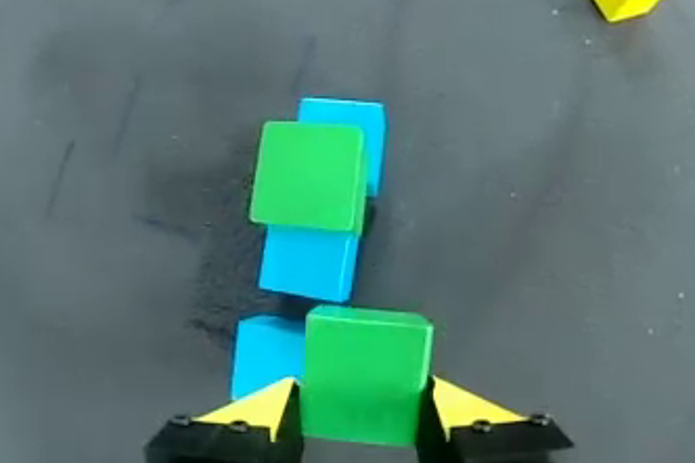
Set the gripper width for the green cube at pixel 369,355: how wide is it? approx. 0.030 metres
